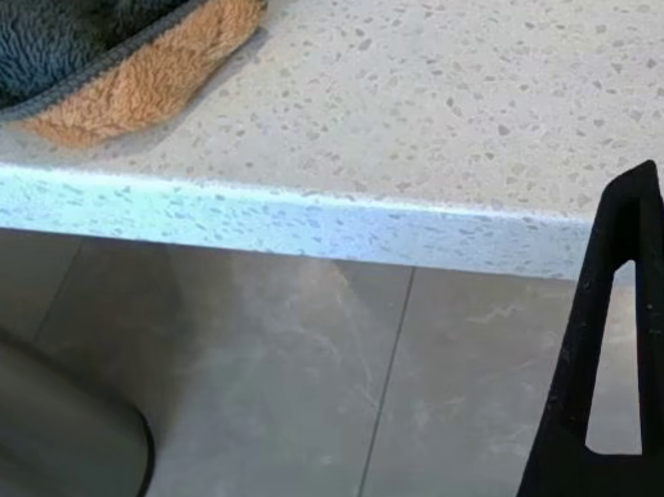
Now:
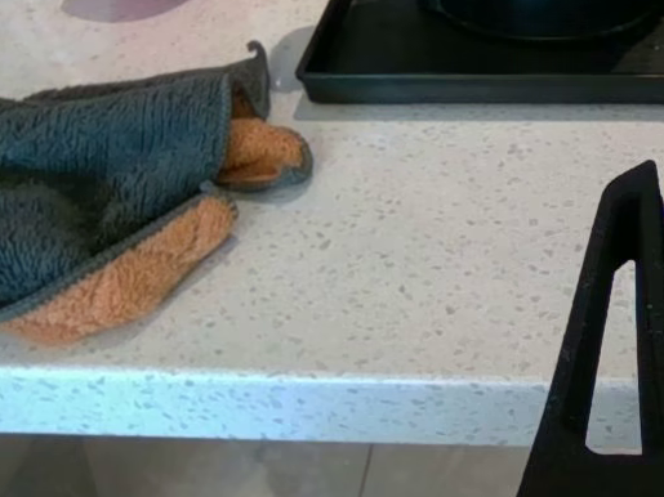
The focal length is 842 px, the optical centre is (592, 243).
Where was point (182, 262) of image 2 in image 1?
[206, 59]
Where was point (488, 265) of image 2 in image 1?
[547, 79]
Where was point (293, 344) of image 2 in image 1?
[330, 160]
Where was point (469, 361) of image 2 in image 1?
[523, 191]
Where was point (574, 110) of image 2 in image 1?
out of view
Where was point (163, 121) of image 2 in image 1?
out of view
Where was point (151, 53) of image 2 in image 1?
out of view
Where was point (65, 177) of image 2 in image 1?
out of view
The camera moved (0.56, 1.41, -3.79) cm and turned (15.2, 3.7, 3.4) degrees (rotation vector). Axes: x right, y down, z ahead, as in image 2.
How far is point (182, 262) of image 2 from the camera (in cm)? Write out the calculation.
Match in image 1: (206, 59)
Lens distortion: small
Corrected for the turn = (206, 59) rotated by (-15.2, -3.7, -3.4) degrees = (142, 308)
Shift in y = 308 - 262 = 46 px
Pixels from centre = 308 - 243 = 65 px
Depth = (focal length · move down - pixels from centre · move ahead) / shift = (842 · 1.41 - 65 · (-3.79)) / 46 = (1187.22 - (-246.35)) / 46 = 1433.57 / 46 = 31.2 cm
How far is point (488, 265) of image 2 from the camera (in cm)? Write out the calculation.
Match in image 1: (547, 79)
Lens distortion: small
Corrected for the turn = (547, 79) rotated by (-15.2, -3.7, -3.4) degrees = (490, 309)
Shift in y = 309 - 265 = 44 px
Pixels from centre = 309 - 243 = 66 px
Depth = (focal length · move down - pixels from centre · move ahead) / shift = (842 · 1.41 - 66 · (-3.79)) / 44 = (1187.22 - (-250.14)) / 44 = 1437.36 / 44 = 32.7 cm
